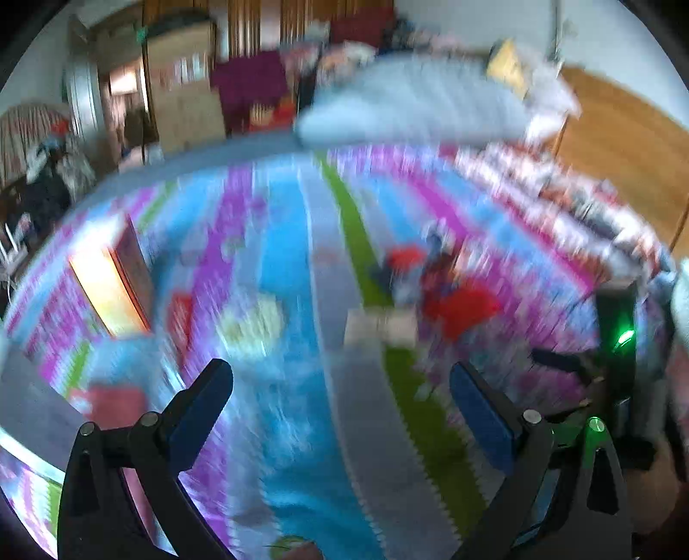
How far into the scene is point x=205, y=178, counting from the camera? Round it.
The depth is 0.63 meters.
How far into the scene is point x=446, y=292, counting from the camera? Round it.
The depth is 0.33 meters.
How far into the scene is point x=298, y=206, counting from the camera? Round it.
The depth is 0.51 meters.
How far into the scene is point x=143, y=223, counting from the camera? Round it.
The depth is 0.48 meters.
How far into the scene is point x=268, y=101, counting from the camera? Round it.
The depth is 1.19 meters.
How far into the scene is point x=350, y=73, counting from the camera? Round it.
The depth is 1.17 meters.
